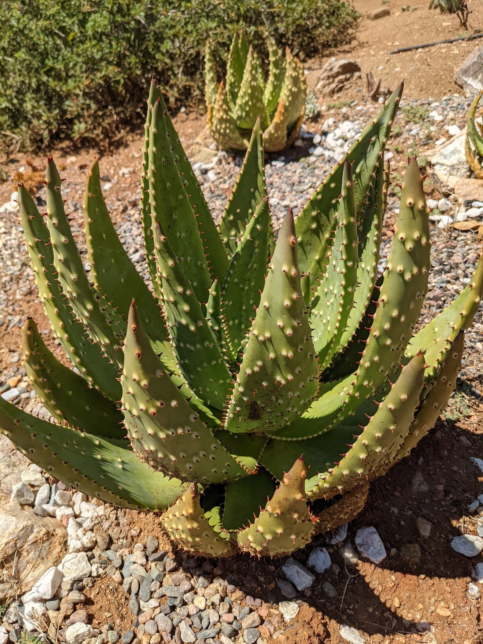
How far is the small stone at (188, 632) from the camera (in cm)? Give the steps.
Opposite edges: (182, 620), (191, 642)
Actual span ≈ 3.1 cm
Apparent span = √((191 − 182)² + (642 − 620)²) = 24 px
Focal length ≈ 560 px
Depth = focal length × actual span / apparent span = 560 × 3.1 / 24 = 72.3 cm
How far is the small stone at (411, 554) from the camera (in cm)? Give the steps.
Opposite edges: (399, 553), (421, 553)
Actual span ≈ 2.9 cm
Apparent span = 421 − 399 = 22 px
Depth = focal length × actual span / apparent span = 560 × 2.9 / 22 = 73.8 cm
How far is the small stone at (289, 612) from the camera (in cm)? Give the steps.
Opposite edges: (279, 609), (299, 609)
Actual span ≈ 2.7 cm
Apparent span = 299 − 279 = 20 px
Depth = focal length × actual span / apparent span = 560 × 2.7 / 20 = 75.6 cm
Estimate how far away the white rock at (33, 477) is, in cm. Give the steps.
Opposite edges: (21, 478), (45, 478)
Actual span ≈ 4.0 cm
Apparent span = 45 − 21 = 24 px
Depth = focal length × actual span / apparent span = 560 × 4.0 / 24 = 93.3 cm
